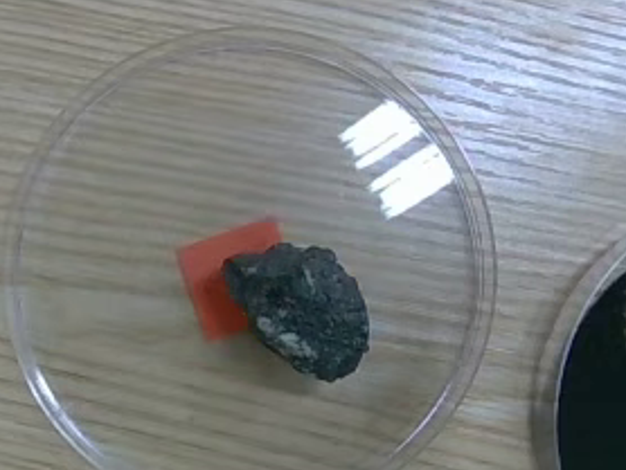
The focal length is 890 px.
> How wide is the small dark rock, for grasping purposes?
Around 0.8 inches, I'd say.
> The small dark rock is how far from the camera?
The camera is 6.4 inches from the small dark rock.
